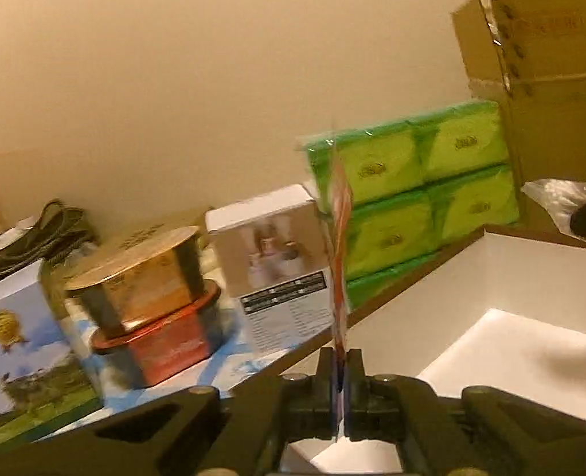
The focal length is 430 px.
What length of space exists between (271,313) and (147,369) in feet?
0.631

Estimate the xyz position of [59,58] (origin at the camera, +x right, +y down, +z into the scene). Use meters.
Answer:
(-0.748, -0.561, 1.121)

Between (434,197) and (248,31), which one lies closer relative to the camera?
(434,197)

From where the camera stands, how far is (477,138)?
50.3cm

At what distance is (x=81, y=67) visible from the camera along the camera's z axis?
112.0 cm

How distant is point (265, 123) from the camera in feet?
3.601

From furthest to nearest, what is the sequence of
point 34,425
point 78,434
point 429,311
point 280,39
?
point 280,39 > point 34,425 > point 429,311 > point 78,434

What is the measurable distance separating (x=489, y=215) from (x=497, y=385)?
241mm

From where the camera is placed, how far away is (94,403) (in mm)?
524

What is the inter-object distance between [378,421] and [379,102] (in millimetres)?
1029

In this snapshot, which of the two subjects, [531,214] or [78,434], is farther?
[531,214]

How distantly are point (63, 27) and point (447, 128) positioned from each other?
121.2cm

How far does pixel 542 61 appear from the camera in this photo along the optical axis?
440 mm

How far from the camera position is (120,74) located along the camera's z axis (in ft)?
3.645

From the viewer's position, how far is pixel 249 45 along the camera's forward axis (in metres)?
1.029

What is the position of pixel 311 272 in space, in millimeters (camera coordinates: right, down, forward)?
(22, 43, 538)

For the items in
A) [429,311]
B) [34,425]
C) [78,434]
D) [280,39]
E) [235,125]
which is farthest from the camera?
[235,125]

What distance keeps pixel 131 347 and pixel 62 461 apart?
512 millimetres

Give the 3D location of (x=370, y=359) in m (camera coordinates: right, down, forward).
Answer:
(0.070, 0.112, 0.381)

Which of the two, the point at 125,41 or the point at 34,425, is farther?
the point at 125,41

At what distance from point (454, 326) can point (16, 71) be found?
1.491 metres

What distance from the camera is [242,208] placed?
0.555 metres

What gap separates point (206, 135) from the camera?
1.133 metres
